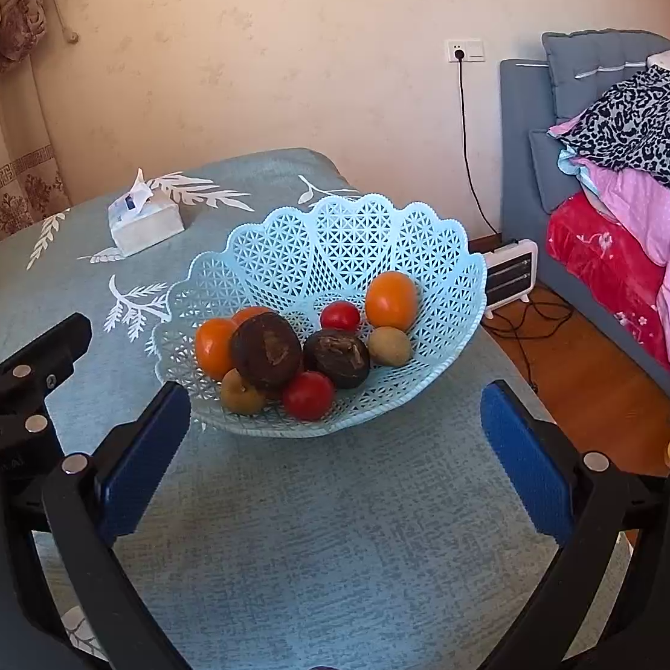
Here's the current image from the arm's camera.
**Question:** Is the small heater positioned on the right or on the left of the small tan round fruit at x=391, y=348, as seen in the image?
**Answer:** Right

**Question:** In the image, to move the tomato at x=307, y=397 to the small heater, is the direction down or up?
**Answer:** Up

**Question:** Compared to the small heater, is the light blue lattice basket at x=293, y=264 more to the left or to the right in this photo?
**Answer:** Left

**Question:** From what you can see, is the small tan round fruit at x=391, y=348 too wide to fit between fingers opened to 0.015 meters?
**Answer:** Yes

